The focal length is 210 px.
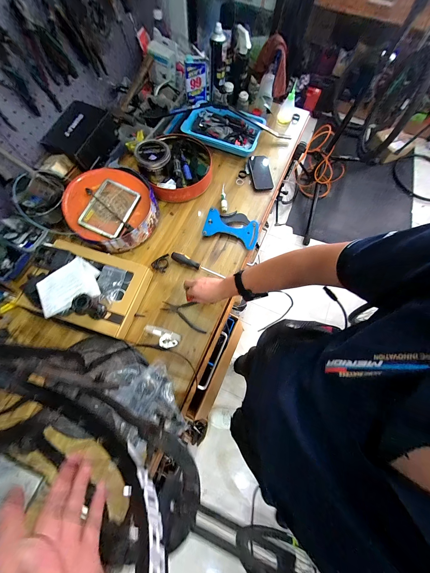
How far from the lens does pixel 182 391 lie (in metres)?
0.586

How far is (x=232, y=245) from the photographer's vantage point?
0.742 meters

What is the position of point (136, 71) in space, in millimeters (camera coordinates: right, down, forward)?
(-315, -870, 839)

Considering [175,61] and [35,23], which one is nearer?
[35,23]

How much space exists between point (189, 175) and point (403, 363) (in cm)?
84.4

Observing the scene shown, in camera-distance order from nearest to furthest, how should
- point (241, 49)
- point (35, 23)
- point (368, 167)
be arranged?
point (35, 23), point (241, 49), point (368, 167)

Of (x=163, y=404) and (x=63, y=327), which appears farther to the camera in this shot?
(x=63, y=327)

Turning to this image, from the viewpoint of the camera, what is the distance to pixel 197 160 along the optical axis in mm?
847

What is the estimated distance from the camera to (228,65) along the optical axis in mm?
849

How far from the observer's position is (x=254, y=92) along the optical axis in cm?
98.1

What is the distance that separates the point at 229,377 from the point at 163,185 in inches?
46.94

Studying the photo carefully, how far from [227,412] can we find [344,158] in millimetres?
2347

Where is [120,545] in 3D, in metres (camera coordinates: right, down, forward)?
(-0.096, 0.265, 0.212)

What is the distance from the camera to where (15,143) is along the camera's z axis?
630 mm

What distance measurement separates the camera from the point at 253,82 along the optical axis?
0.950m

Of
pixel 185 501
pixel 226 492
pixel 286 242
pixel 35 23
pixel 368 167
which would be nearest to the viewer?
pixel 185 501

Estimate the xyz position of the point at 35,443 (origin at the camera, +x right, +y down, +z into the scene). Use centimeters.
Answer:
(-28.7, 25.0, 33.2)

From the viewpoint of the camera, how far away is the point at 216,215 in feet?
2.466

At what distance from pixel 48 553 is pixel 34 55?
3.232ft

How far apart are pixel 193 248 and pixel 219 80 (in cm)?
72.9

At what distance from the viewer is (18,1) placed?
0.496 metres

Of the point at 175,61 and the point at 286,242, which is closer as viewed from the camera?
the point at 175,61

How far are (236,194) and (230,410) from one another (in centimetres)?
116.2
